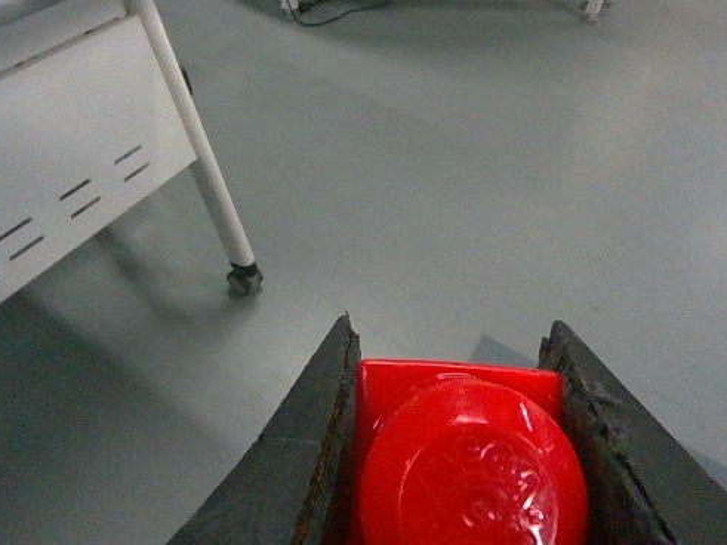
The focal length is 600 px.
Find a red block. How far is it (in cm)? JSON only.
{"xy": [462, 464], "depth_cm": 6.8}
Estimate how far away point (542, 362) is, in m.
0.093
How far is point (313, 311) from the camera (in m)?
1.213
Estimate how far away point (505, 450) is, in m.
0.070
